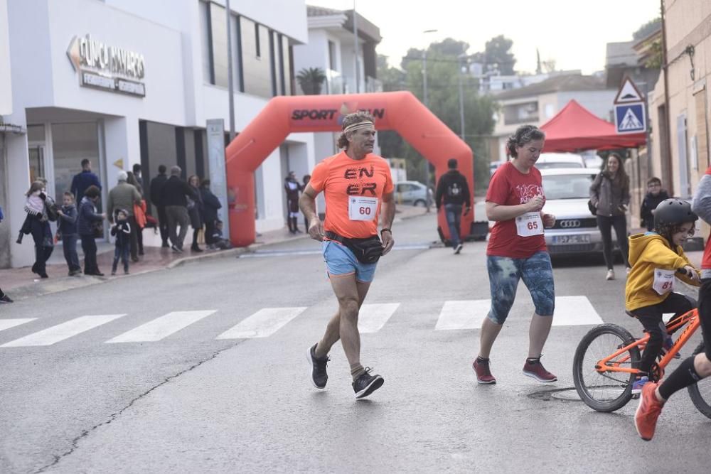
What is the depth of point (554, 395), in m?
7.477
